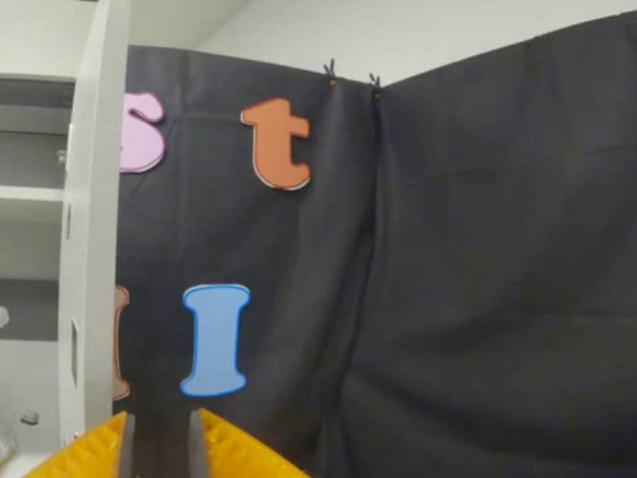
[request] I'd like the distance from the camera to the spot at pixel (430, 252). Answer in mm. No need to be exact.
[reply] Close to 886 mm.
[request] The spot at pixel (238, 3) and the spot at pixel (56, 78): distance, in mm? No need to be exact.
[reply] Around 2190 mm, point to point.
[request] What is the direct line distance between the spot at pixel (433, 447) and the spot at pixel (430, 252), in mm? No need to be exact.
[reply] About 460 mm, straight-line.
[request] Are the camera and the spot at pixel (15, 87) more than 180 mm apart?
[reply] yes
[request] Estimate the distance from the camera to the spot at pixel (433, 447). Answer in mm. No need to be exact.
[reply] Somewhere near 735 mm.
[request] is the spot at pixel (352, 416) further away than 400 mm from cam
[reply] yes
